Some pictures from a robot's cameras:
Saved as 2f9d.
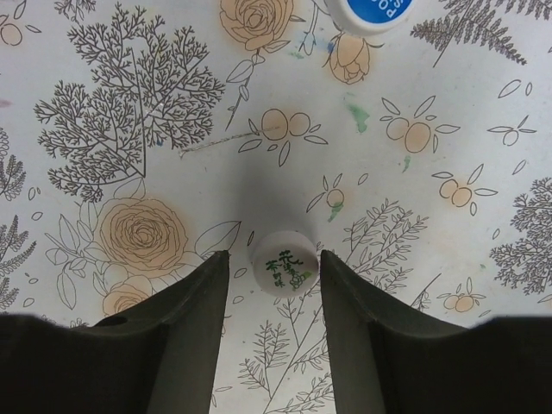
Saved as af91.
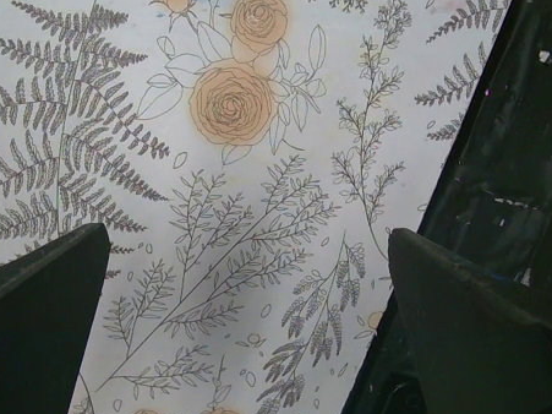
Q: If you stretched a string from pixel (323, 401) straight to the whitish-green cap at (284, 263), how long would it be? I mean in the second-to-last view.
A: Taking depth into account, pixel (323, 401) and the whitish-green cap at (284, 263) are 0.104 m apart.
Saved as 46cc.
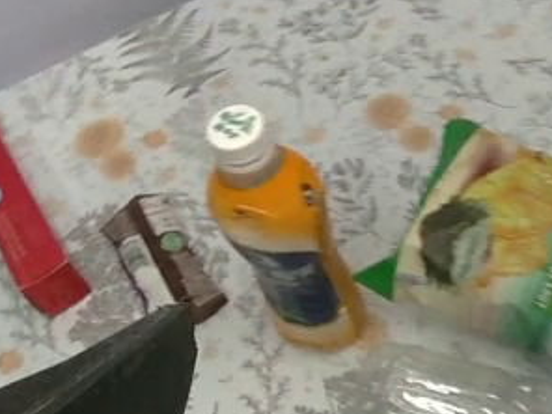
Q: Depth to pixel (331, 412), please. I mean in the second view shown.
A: Pixel (331, 412) lies at roughly 0.273 m from the camera.
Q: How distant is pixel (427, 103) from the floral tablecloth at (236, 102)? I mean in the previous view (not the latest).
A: The floral tablecloth at (236, 102) and pixel (427, 103) are 0.096 m apart.
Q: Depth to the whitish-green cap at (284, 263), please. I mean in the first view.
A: The range from the camera to the whitish-green cap at (284, 263) is 0.147 m.
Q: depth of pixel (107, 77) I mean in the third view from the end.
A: The camera sees pixel (107, 77) at a depth of 0.129 m.
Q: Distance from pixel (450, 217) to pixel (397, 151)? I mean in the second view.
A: Pixel (397, 151) and pixel (450, 217) are 0.050 m apart.
